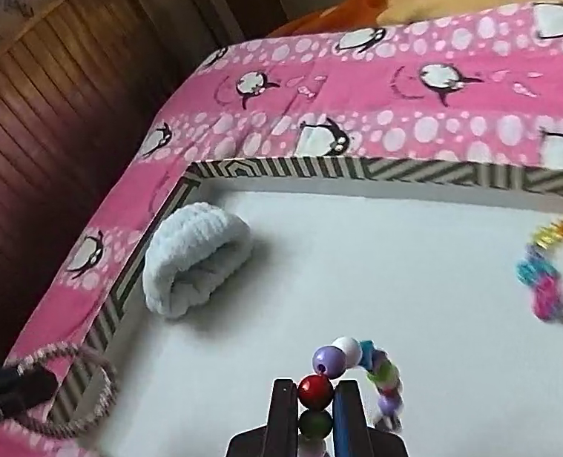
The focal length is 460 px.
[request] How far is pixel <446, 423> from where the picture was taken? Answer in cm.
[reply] 19.6 centimeters from the camera.
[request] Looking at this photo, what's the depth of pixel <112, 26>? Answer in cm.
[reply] Around 55.0 centimeters.
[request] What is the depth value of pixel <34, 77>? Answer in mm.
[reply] 474 millimeters.
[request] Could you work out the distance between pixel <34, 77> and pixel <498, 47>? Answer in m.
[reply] approx 0.494 meters
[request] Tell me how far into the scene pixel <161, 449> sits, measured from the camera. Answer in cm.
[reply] Looks like 24.5 centimeters.
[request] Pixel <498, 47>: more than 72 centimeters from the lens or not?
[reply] No
